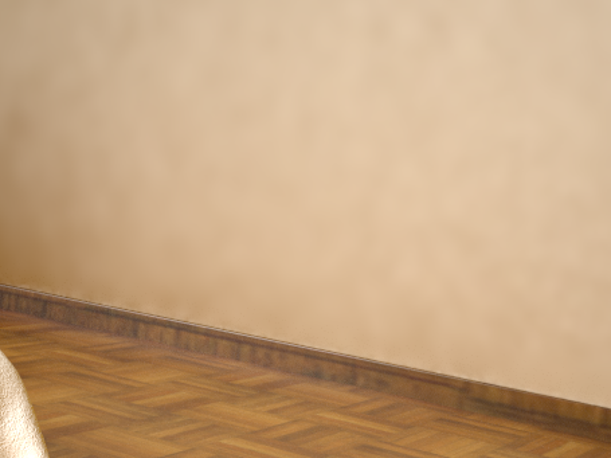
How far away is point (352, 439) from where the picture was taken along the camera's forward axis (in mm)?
3346

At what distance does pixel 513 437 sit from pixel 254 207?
4.11 feet

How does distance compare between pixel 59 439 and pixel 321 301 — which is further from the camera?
pixel 321 301

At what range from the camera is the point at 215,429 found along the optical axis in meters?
3.28

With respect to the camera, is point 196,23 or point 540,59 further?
point 196,23

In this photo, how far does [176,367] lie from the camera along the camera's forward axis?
4.08 metres

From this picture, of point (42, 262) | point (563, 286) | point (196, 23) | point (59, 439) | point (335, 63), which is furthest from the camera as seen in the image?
point (42, 262)

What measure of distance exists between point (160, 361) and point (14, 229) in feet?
3.69

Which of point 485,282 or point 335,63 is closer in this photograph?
point 485,282

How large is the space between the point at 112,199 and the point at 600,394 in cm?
197

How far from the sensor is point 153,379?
3840mm

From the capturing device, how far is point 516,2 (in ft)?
12.6

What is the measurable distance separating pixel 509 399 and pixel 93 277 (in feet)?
5.65

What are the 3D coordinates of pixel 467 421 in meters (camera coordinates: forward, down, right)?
(3.77, 0.58, 0.49)

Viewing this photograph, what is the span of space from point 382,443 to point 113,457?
80cm

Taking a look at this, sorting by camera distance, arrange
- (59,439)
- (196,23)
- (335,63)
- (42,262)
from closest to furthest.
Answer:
(59,439) → (335,63) → (196,23) → (42,262)

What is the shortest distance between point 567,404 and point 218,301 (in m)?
1.31

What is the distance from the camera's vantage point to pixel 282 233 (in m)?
4.26

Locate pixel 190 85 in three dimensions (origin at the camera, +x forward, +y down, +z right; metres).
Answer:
(4.45, -0.54, -0.44)

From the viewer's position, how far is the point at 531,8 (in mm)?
3802

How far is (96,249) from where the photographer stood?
4677mm

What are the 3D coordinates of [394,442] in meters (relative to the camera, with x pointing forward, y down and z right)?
(3.37, 0.58, 0.24)

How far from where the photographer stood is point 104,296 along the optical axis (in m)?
4.66
